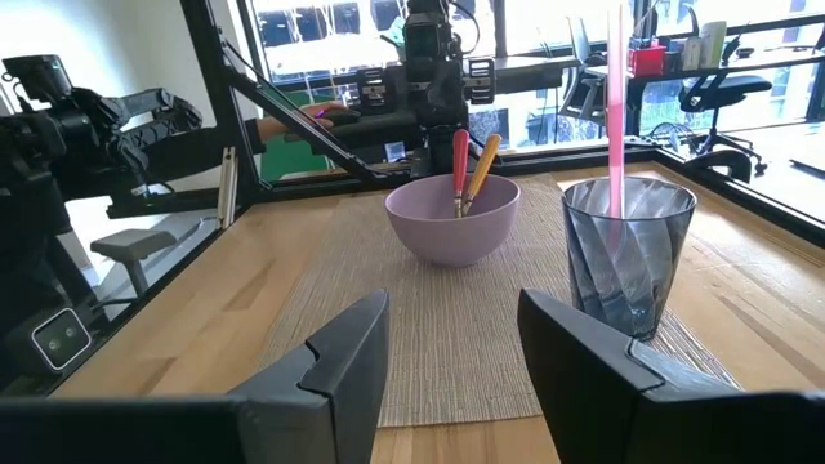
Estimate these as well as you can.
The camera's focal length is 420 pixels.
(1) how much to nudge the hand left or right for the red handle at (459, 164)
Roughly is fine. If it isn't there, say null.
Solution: Right: 4 cm.
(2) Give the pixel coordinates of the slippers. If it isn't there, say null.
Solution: null
